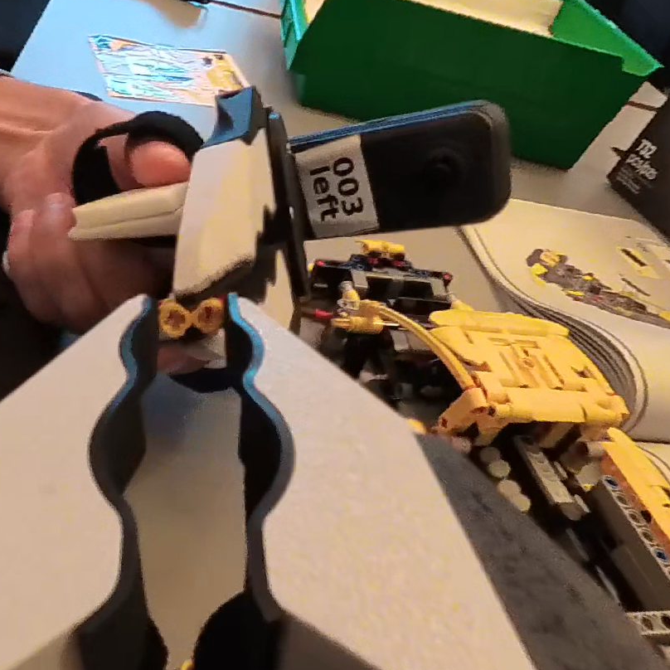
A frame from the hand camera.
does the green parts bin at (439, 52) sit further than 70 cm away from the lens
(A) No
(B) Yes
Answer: A
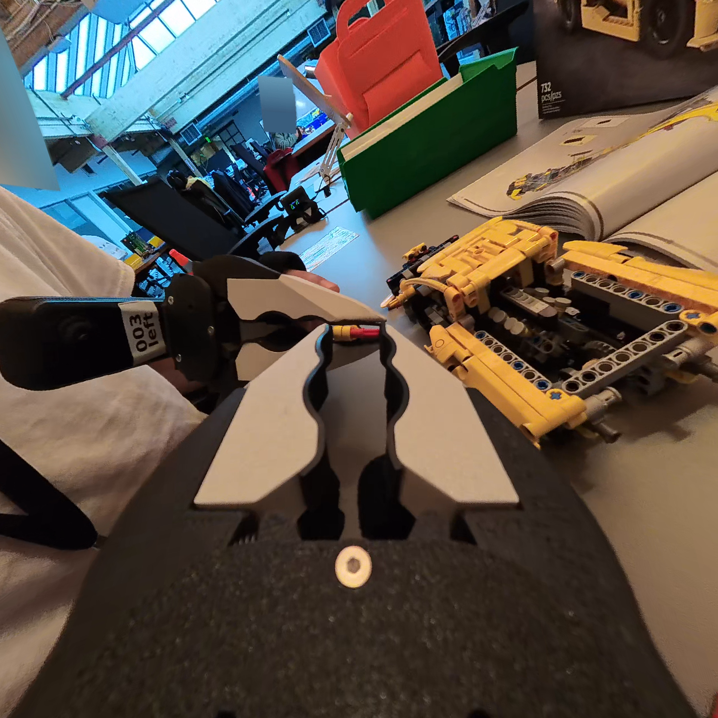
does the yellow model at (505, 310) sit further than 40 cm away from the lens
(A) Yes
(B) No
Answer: B
